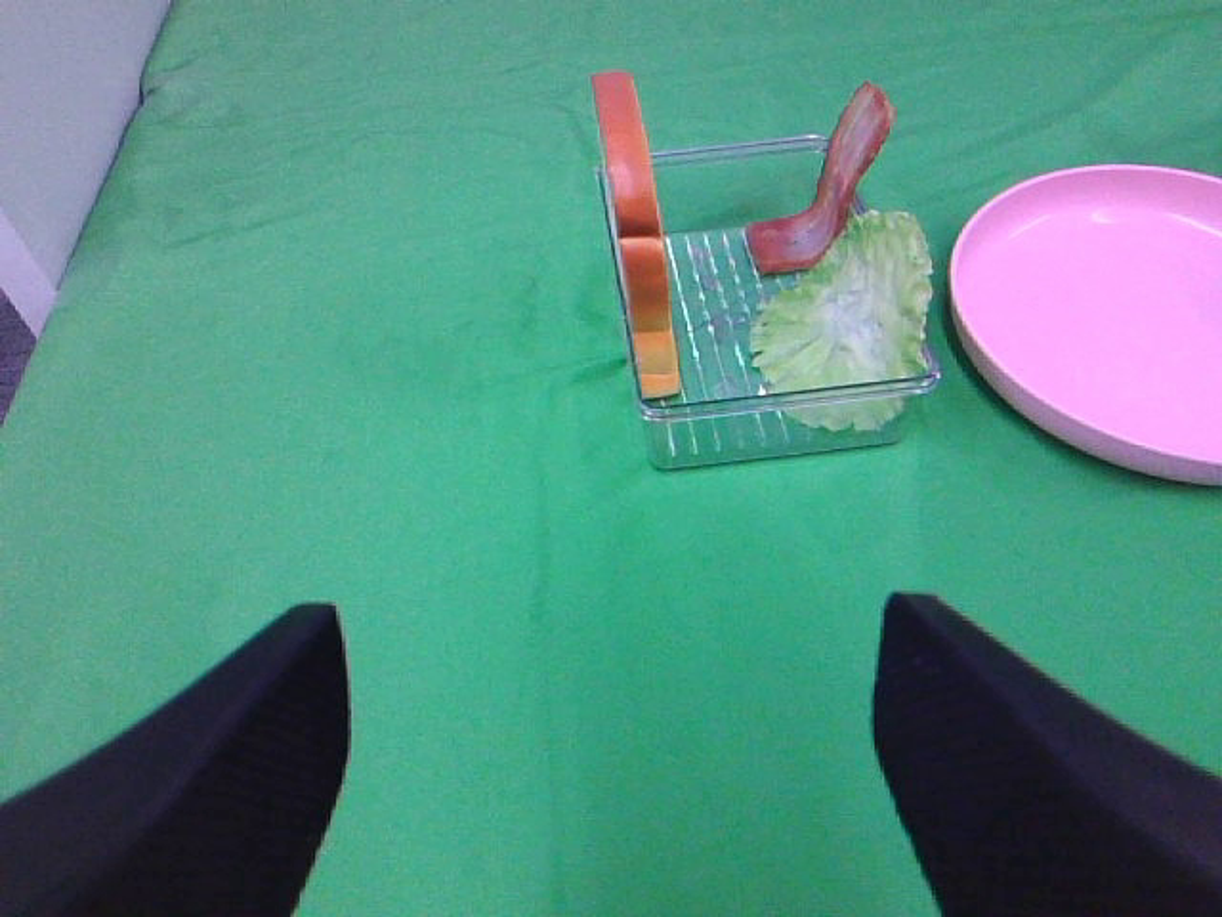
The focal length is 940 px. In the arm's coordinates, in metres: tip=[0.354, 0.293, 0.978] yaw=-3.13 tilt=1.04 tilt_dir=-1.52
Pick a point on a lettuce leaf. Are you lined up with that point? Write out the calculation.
Lettuce leaf: at (846, 306)
Where the gripper would land if lowered vertically: below the picture
Error right in the picture ≈ 0.114 m
Error up in the picture ≈ 0.292 m
Picture right, in the arm's axes = (cos(yaw), sin(yaw)) = (cos(-3.13), sin(-3.13)) = (-1.000, -0.012)
Picture up, in the arm's axes = (-sin(yaw), cos(yaw)) = (0.012, -1.000)
Move = error right · picture right + error up · picture up = 0.114 · (-1.000, -0.012) + 0.292 · (0.012, -1.000) = (-0.110, -0.293) m
Goal = tip + move = (0.354, 0.293) + (-0.110, -0.293) = (0.244, 0.000) m
Length of the move = √((-0.110)² + (-0.293)²) = 0.313 m
Lined up (within 0.02 m)? 0.313 ≥ 0.02, so no
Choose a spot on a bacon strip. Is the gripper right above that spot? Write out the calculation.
Bacon strip: at (825, 191)
Where the gripper would land if lowered vertically: below the picture
Error right in the picture ≈ 0.113 m
Error up in the picture ≈ 0.373 m
Picture right, in the arm's axes = (cos(yaw), sin(yaw)) = (cos(-3.13), sin(-3.13)) = (-1.000, -0.012)
Picture up, in the arm's axes = (-sin(yaw), cos(yaw)) = (0.012, -1.000)
Move = error right · picture right + error up · picture up = 0.113 · (-1.000, -0.012) + 0.373 · (0.012, -1.000) = (-0.109, -0.374) m
Goal = tip + move = (0.354, 0.293) + (-0.109, -0.374) = (0.245, -0.081) m
Length of the move = √((-0.109)² + (-0.374)²) = 0.390 m
Lined up (within 0.02 m)? 0.390 ≥ 0.02, so no
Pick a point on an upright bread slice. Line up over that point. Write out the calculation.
Upright bread slice: at (634, 230)
Where the gripper would land if lowered vertically: below the picture
Error right in the picture ≈ 0.006 m
Error up in the picture ≈ 0.256 m
Picture right, in the arm's axes = (cos(yaw), sin(yaw)) = (cos(-3.13), sin(-3.13)) = (-1.000, -0.012)
Picture up, in the arm's axes = (-sin(yaw), cos(yaw)) = (0.012, -1.000)
Move = error right · picture right + error up · picture up = 0.006 · (-1.000, -0.012) + 0.256 · (0.012, -1.000) = (-0.003, -0.256) m
Goal = tip + move = (0.354, 0.293) + (-0.003, -0.256) = (0.351, 0.037) m
Length of the move = √((-0.003)² + (-0.256)²) = 0.256 m
Lined up before the move (within 0.02 m)? 0.256 ≥ 0.02, so no
